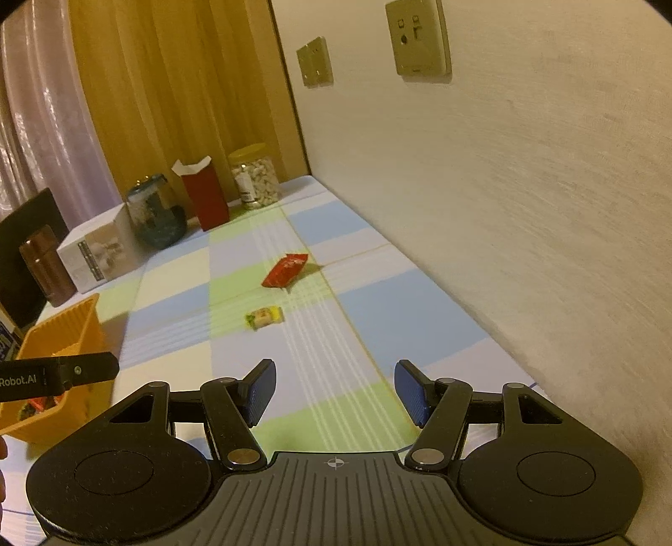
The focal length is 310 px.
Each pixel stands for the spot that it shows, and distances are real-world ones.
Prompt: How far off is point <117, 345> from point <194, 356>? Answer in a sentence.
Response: It's about 182 mm.

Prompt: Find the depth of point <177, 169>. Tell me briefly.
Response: Looks like 592 mm.

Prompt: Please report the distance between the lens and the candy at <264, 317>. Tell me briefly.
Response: Roughly 386 mm.

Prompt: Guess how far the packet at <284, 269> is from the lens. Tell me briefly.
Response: Maybe 434 mm.

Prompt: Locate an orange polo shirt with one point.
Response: No orange polo shirt in view, so I can't say.

